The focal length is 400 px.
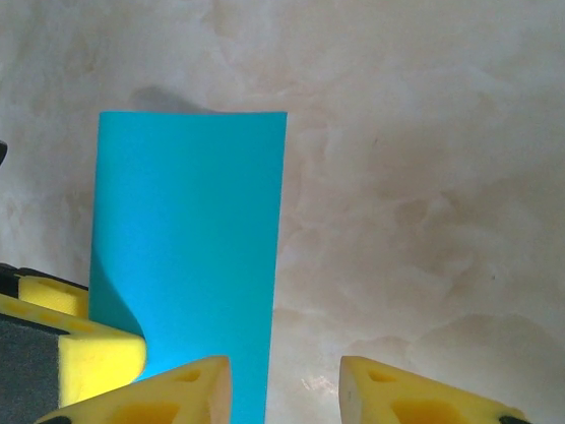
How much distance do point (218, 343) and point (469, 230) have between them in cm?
10.1

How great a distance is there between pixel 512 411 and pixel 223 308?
108 mm

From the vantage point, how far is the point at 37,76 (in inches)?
10.37

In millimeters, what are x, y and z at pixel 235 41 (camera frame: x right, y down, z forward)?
(-18, -65, 153)

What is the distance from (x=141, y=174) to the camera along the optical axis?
0.16 m

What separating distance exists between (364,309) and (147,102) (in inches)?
5.40

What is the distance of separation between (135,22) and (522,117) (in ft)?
0.57

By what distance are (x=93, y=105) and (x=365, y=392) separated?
209 millimetres

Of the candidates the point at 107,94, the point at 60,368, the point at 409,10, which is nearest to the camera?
the point at 409,10

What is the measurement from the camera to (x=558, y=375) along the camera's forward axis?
9.1cm

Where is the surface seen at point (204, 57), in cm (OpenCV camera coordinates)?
(-3.2, -6.3, 16.4)

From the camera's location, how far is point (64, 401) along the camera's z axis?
13.8cm

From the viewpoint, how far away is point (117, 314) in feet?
0.55

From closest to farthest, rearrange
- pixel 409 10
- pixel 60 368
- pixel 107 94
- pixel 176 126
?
pixel 409 10 < pixel 60 368 < pixel 176 126 < pixel 107 94

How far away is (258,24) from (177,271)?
9.9cm

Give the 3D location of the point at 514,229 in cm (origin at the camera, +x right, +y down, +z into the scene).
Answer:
(5.7, 0.4, 9.7)

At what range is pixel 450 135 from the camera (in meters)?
0.11

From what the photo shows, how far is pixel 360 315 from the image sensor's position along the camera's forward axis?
0.402 feet

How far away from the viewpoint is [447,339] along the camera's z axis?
107 millimetres

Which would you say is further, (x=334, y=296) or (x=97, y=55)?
(x=97, y=55)

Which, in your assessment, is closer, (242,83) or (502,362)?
(502,362)

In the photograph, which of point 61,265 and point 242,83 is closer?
point 242,83

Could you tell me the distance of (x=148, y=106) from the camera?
0.19 meters
